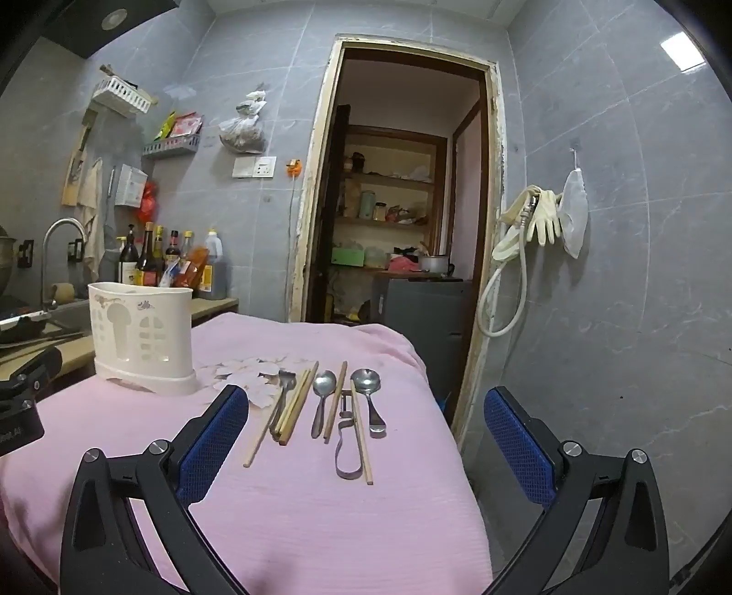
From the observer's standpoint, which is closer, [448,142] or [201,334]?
[201,334]

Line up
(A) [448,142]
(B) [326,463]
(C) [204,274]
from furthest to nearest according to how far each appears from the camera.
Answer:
(A) [448,142] → (C) [204,274] → (B) [326,463]

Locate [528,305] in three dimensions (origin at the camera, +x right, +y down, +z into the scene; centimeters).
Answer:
(60.0, -0.1, 89.9)

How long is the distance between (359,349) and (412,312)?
0.847 meters

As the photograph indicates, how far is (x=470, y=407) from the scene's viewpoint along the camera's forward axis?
1.059m

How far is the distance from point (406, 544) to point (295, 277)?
3.052 feet

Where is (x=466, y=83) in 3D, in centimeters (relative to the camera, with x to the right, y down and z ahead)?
(70.2, -150.2, 137.2)

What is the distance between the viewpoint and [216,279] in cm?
89.5

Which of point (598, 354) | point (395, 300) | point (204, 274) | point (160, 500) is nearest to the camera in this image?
point (160, 500)

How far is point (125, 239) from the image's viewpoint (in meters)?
0.793

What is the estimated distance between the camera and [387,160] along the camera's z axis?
2.176 metres

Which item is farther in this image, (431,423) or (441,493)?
(431,423)

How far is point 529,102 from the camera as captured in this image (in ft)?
2.600

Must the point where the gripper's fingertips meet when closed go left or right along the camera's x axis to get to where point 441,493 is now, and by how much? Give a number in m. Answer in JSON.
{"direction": "right", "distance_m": 0.065}

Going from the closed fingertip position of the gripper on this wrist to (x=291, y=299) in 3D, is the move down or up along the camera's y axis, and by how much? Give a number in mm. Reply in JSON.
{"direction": "up", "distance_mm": 59}

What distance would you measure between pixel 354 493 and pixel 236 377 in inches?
9.79

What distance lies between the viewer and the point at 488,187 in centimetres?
99.0

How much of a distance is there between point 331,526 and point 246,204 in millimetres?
1031

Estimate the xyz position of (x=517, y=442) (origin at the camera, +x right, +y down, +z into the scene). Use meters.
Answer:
(0.052, 0.046, 0.076)

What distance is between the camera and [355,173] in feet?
6.995

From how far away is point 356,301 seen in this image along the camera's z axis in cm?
231.3

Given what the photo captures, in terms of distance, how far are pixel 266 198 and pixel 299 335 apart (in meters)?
0.609

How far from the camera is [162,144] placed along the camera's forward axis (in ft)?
2.572

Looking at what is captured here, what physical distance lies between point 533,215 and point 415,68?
55.84 inches

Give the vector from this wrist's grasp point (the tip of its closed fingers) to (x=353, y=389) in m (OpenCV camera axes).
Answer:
(-0.013, 0.076, 0.237)

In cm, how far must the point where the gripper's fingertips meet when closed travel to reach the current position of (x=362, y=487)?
13.3

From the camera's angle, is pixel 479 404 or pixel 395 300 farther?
pixel 395 300
